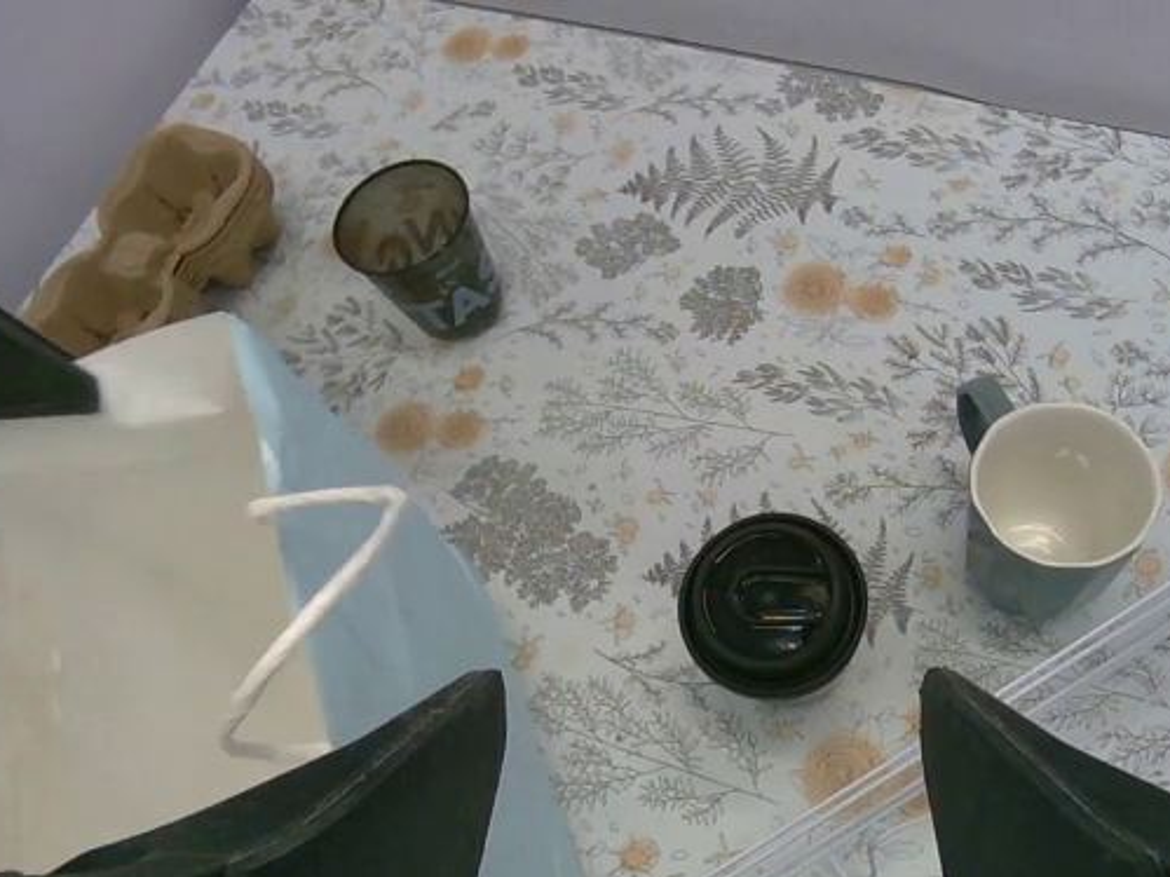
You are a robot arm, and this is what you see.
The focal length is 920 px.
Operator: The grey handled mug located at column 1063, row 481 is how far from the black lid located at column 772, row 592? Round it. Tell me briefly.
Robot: Somewhere around 15 cm.
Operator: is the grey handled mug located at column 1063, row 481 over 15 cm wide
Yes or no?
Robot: No.
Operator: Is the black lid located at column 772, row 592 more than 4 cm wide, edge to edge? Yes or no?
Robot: Yes.
